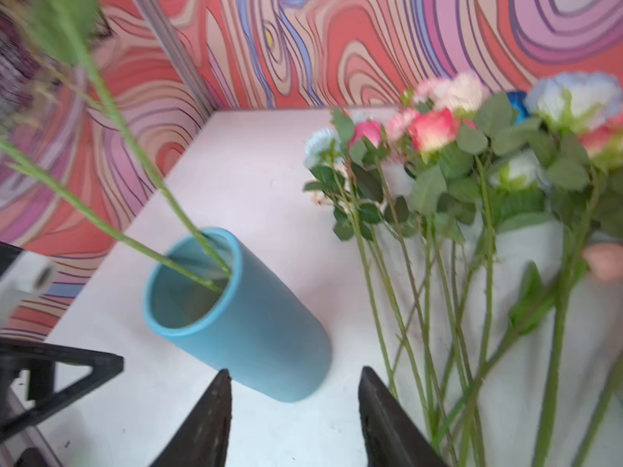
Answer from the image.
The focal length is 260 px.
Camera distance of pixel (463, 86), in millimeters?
364 mm

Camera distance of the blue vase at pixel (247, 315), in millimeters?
162 mm

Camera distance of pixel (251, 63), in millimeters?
621 mm

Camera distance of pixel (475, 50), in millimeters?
450 mm

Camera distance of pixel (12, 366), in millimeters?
165 mm

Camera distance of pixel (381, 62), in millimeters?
517 mm

